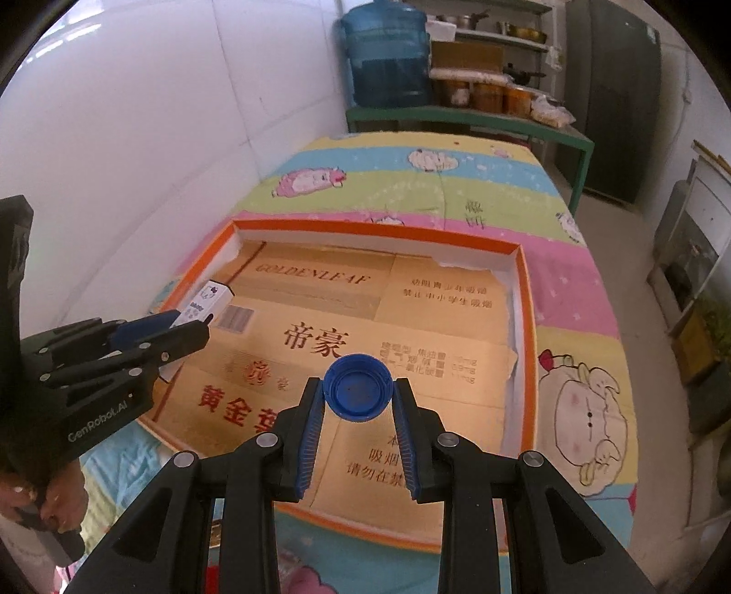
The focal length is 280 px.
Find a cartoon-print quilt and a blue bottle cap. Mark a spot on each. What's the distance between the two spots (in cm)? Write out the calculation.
Cartoon-print quilt: pixel (463, 184), depth ≈ 35.0 cm
Blue bottle cap: pixel (356, 384), depth ≈ 12.6 cm
Difference across the image ≈ 25.9 cm
Depth difference = 35.0 - 12.6 = 22.4 cm
Distance = √(difference across the image² + depth difference²) = √(25.9² + 22.4²) = 34.2 cm
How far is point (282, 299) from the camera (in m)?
0.237
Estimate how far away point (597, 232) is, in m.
1.062
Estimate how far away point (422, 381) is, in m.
0.177
